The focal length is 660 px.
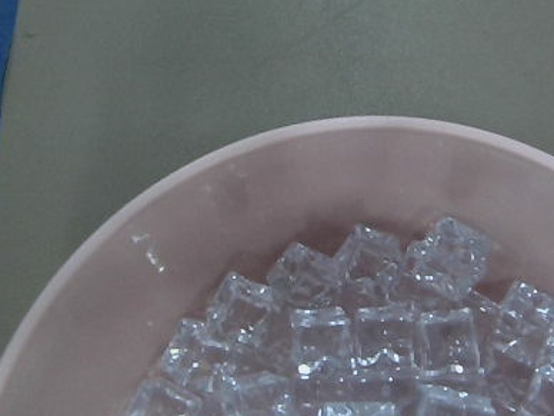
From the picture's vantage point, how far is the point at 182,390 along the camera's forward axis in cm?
23.0

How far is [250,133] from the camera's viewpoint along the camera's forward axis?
28.1 centimetres

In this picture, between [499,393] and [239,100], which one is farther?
[239,100]

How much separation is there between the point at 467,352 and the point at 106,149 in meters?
0.167

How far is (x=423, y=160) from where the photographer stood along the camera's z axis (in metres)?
0.190

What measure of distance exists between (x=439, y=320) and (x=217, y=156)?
96 mm

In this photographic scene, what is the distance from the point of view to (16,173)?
0.285 metres

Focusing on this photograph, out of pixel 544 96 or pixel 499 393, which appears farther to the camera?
pixel 544 96

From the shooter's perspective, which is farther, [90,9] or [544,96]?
[90,9]

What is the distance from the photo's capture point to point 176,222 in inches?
7.57

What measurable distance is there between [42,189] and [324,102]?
12.3cm

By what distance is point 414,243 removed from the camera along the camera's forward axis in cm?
22.6

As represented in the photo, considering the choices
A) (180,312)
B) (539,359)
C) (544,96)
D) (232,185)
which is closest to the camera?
(232,185)

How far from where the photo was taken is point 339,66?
28.3 centimetres

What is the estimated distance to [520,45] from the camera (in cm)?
28.0

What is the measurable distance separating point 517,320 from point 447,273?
0.027 metres

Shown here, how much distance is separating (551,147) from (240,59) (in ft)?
0.457

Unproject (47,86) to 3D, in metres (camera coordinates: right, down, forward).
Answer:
(-0.099, -0.053, 0.291)

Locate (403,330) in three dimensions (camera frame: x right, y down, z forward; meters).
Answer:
(0.042, 0.041, 0.221)

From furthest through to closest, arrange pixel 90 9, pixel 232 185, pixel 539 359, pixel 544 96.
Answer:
pixel 90 9, pixel 544 96, pixel 539 359, pixel 232 185

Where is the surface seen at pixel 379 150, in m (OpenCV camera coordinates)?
(0.029, -0.016, 0.188)

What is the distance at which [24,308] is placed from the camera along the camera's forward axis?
275mm
